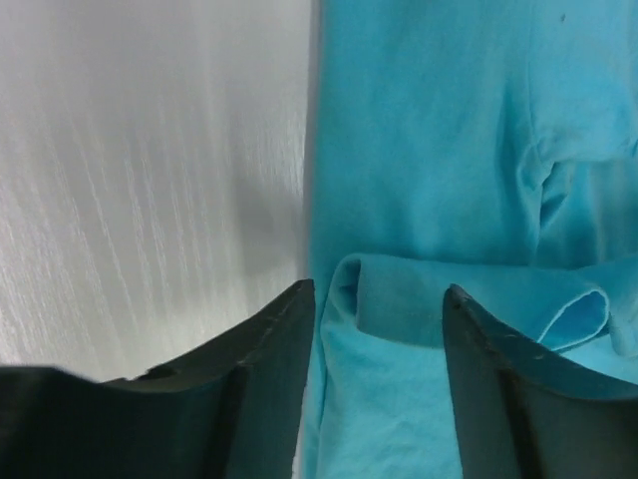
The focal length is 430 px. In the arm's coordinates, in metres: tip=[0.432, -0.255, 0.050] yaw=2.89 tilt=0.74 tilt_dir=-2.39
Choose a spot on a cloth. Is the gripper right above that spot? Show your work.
Cloth: pixel (500, 105)
Spot straight below the gripper: (360, 284)
Offset right in the image ≈ 0.060 m
Offset up in the image ≈ 0.064 m
Image right, in the arm's axes = (cos(yaw), sin(yaw)) = (cos(2.89), sin(2.89)) = (-0.969, 0.249)
Image up, in the arm's axes = (-sin(yaw), cos(yaw)) = (-0.249, -0.969)
Move = offset right · image right + offset up · image up = 0.060 · (-0.969, 0.249) + 0.064 · (-0.249, -0.969) = (-0.074, -0.047) m
New position = tip + move = (0.432, -0.255) + (-0.074, -0.047) = (0.358, -0.302) m
Length of the move = √((-0.074)² + (-0.047)²) = 0.088 m
Lined up (within 0.02 m)? 0.088 ≥ 0.02, so no
